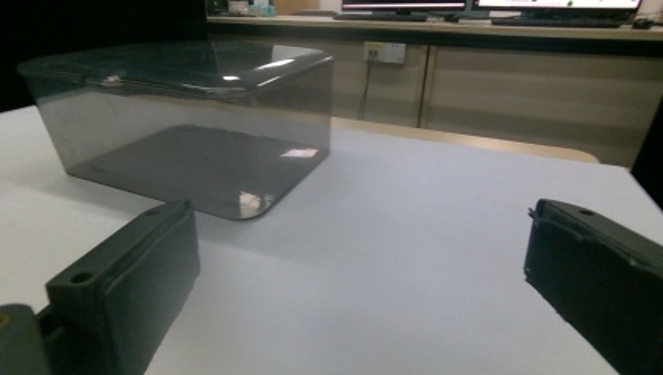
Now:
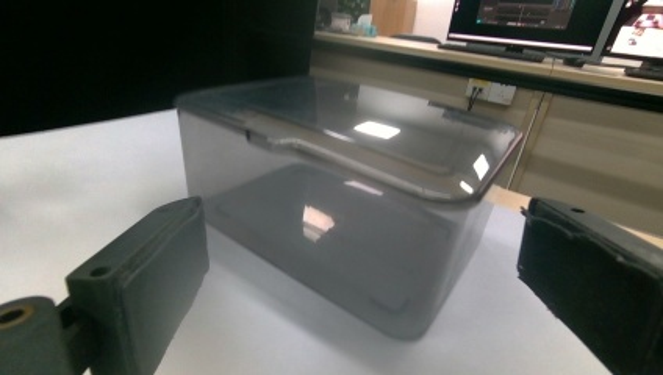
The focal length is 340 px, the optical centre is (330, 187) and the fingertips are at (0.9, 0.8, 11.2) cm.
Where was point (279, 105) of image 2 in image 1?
[125, 58]
